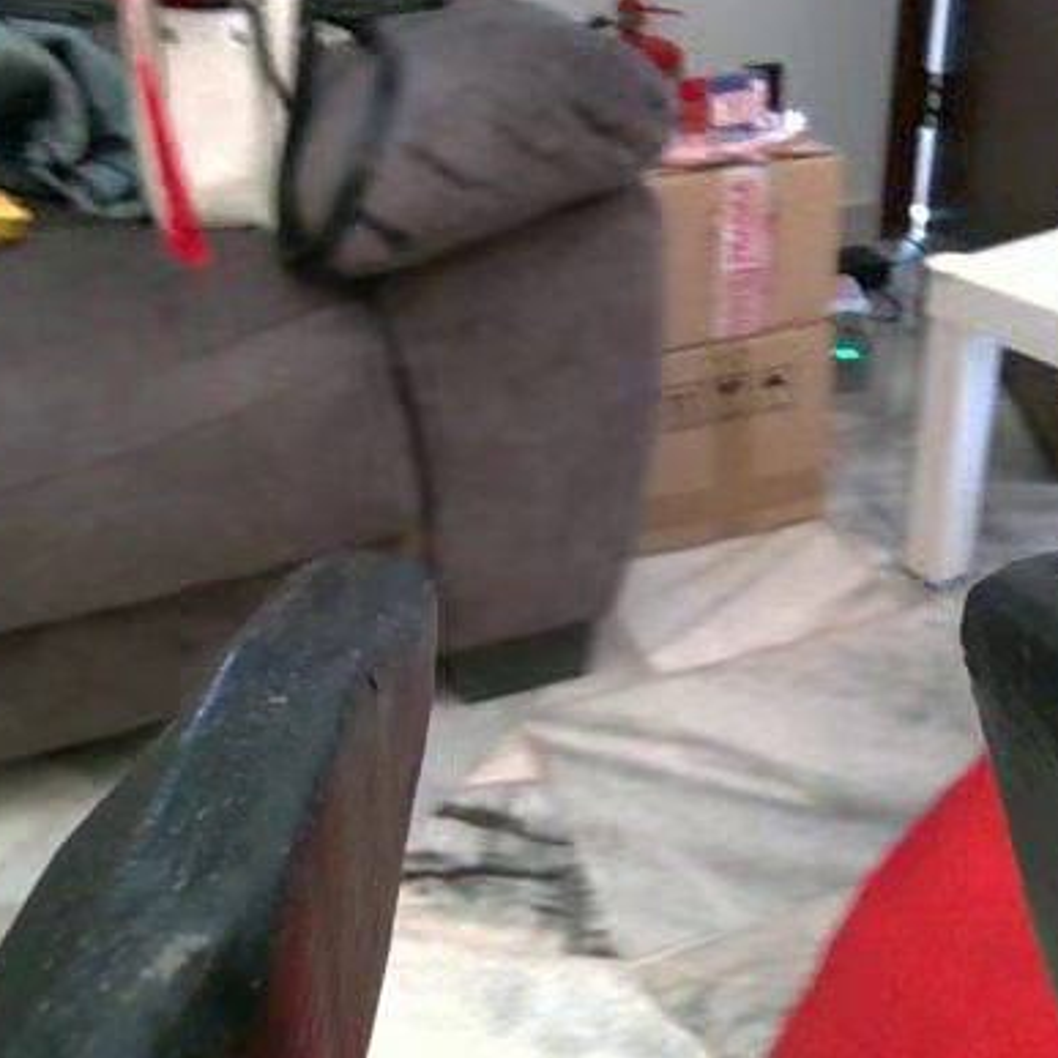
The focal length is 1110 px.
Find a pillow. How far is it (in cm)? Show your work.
Pixel: (512, 113)
Opposite edges: (287, 183), (634, 55)
Apparent size = √((634 - 287)² + (183 - 55)²) = 370 px
Real size ≈ 26.3 cm
Distance from the camera = focal length × real size / apparent size = 1110 × 26.3 / 370 = 78.9 cm
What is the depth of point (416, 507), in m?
0.865
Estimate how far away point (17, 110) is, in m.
0.861
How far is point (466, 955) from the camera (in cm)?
79.0
